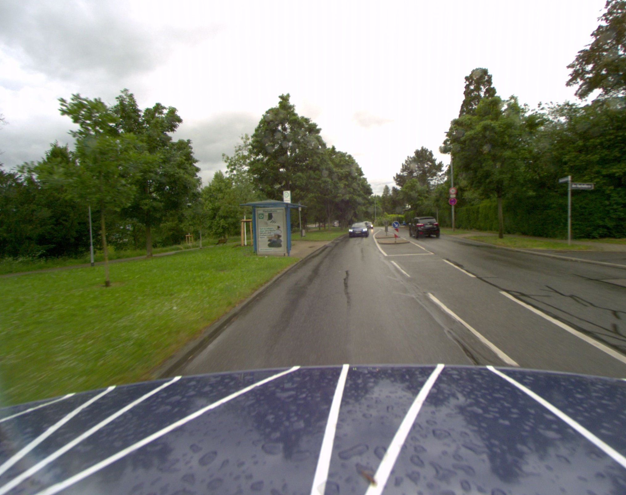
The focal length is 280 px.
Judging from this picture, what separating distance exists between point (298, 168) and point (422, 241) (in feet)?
39.7

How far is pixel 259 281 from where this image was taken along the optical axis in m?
7.80

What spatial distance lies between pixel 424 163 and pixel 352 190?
1463 centimetres

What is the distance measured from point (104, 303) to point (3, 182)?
20560mm

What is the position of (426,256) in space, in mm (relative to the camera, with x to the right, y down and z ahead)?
(4846, 362, 11356)

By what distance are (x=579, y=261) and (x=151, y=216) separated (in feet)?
70.6

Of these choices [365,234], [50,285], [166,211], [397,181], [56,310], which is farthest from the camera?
[397,181]

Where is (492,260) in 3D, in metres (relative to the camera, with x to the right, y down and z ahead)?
(6.58, 0.48, 9.57)

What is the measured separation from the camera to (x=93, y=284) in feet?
32.1

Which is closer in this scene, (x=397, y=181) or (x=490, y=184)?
(x=490, y=184)

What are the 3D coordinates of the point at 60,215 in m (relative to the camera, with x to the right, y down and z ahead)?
(-18.80, -2.59, 23.69)

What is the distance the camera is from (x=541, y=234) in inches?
574

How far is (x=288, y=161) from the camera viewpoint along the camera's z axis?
2420cm

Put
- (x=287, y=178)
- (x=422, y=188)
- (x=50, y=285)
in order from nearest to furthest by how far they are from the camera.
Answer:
(x=50, y=285) → (x=287, y=178) → (x=422, y=188)

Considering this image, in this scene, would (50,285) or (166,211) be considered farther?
(166,211)

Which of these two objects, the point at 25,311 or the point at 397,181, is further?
the point at 397,181

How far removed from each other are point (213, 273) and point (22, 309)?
12.8ft

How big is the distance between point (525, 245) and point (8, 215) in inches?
1176

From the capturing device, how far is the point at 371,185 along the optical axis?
45.1m

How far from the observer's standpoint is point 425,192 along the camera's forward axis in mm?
35808

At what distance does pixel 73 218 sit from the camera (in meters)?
22.6

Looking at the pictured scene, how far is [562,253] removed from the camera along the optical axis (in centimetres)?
983

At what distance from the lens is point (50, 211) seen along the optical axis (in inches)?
813
